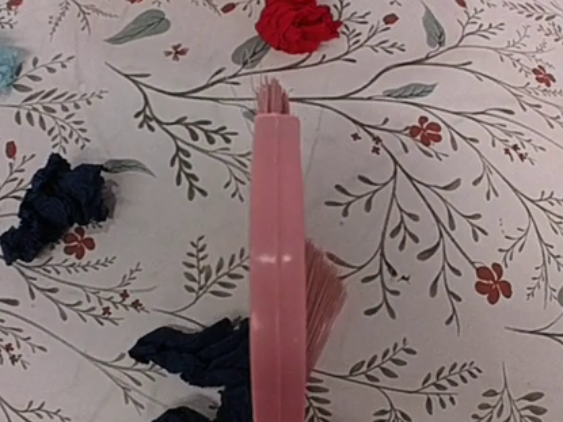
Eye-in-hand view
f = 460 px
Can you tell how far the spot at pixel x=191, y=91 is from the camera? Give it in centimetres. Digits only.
20.7
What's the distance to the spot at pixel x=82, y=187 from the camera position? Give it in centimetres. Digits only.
17.1
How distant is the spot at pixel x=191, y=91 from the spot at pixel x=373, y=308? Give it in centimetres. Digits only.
12.5
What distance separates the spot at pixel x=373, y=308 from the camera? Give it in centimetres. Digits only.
18.1
